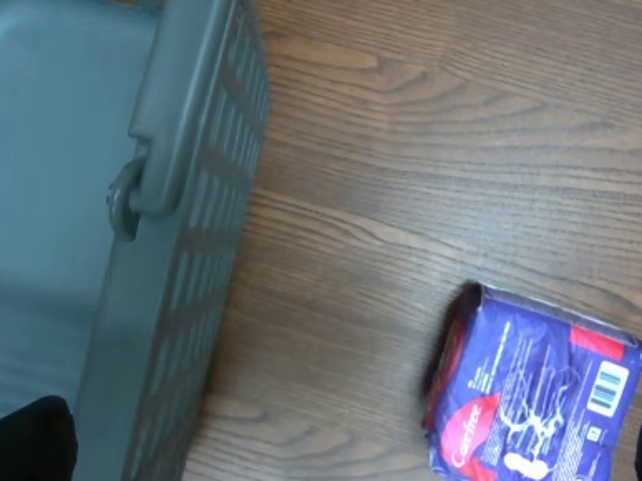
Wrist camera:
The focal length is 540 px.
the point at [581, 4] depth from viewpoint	16 inches
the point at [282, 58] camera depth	17 inches
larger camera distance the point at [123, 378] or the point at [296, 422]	The point at [296, 422]
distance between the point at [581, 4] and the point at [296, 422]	15 inches
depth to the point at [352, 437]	16 inches
